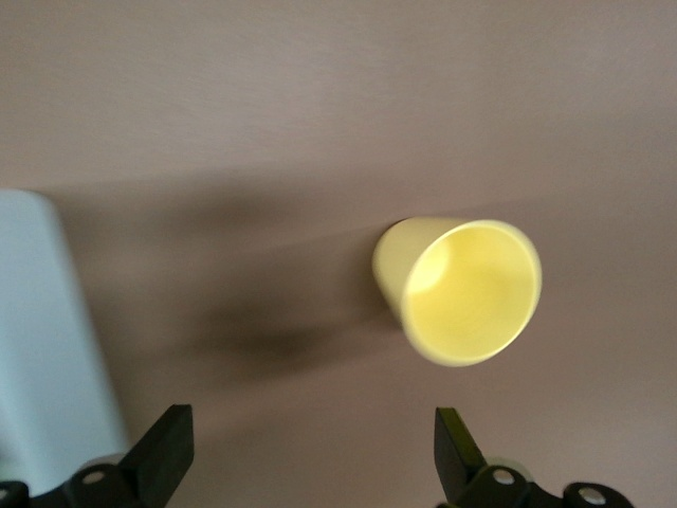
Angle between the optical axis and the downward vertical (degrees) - 19°
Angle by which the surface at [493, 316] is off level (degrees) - 78°
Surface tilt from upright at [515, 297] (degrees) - 14°
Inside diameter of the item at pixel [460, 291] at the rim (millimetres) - 74 millimetres
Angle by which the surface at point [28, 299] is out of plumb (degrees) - 89°
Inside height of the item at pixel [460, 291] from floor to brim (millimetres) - 70 millimetres
